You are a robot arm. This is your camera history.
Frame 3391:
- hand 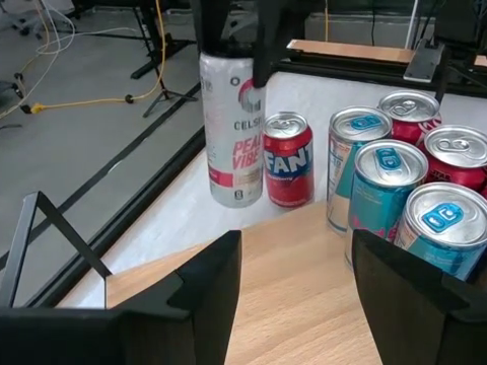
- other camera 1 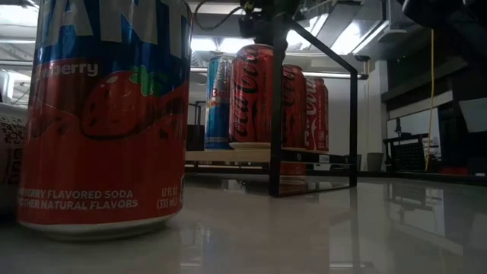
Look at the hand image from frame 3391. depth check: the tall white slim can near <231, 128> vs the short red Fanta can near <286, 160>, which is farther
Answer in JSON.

{"result": "short red Fanta can"}

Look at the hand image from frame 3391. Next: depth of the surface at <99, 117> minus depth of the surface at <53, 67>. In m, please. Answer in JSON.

{"result_m": -0.81}

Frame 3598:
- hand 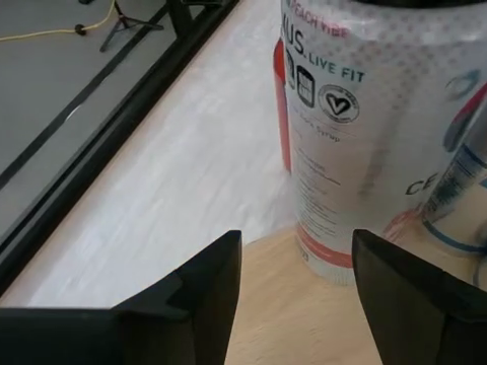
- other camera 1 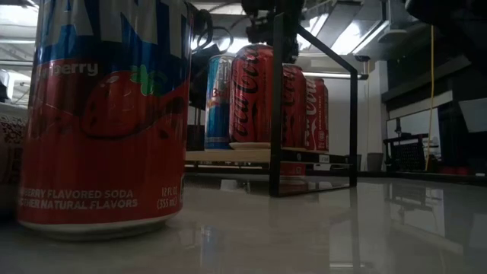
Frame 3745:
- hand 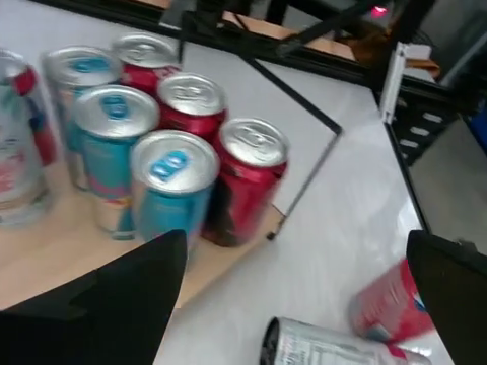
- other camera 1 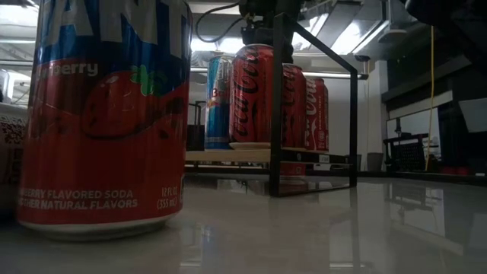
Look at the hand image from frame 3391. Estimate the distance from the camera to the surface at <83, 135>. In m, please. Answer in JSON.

{"result_m": 2.31}

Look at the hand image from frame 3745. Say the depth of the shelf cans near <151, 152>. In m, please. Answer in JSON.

{"result_m": 0.21}

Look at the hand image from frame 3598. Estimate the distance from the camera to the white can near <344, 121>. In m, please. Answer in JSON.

{"result_m": 0.08}

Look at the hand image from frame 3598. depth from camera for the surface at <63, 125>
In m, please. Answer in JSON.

{"result_m": 1.68}

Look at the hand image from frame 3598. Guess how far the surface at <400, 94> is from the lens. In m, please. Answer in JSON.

{"result_m": 0.07}

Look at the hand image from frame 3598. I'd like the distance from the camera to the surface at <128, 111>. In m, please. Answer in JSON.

{"result_m": 0.34}

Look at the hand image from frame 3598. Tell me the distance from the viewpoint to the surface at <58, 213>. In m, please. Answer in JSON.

{"result_m": 0.29}

